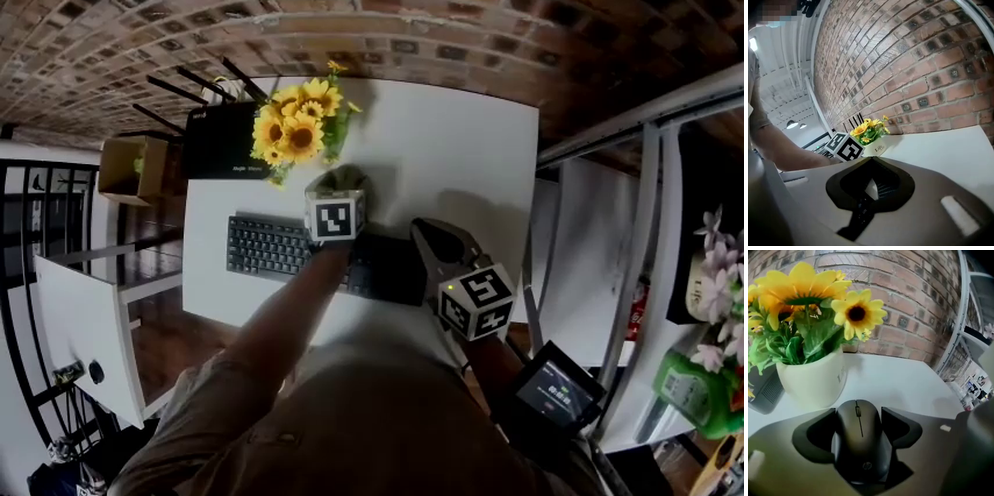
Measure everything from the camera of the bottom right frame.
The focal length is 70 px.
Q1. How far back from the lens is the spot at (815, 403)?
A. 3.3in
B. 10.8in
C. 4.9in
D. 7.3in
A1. A. 3.3in

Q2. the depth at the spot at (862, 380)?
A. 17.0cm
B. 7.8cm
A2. A. 17.0cm

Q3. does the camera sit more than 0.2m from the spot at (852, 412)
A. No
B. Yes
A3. A. No

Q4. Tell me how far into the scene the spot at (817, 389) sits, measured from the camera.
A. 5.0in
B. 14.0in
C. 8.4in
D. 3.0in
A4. D. 3.0in

